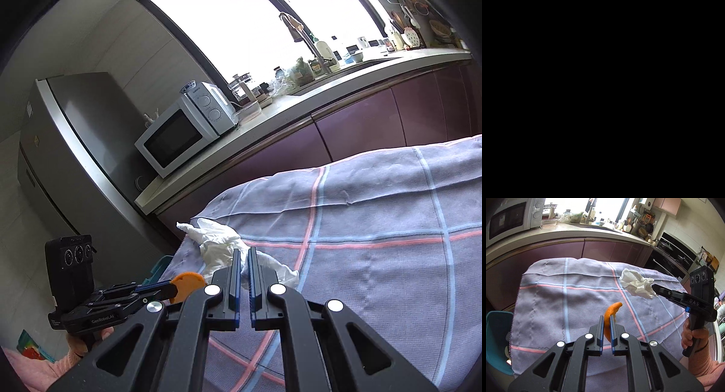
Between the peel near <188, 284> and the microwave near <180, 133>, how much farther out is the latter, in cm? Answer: 54.6 centimeters
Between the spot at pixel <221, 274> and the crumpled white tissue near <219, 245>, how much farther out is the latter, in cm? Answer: 3.8 centimeters
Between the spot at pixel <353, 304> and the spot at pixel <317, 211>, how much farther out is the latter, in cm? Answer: 10.8 centimeters
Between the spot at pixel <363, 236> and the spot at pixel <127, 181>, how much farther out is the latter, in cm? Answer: 56.4 centimeters
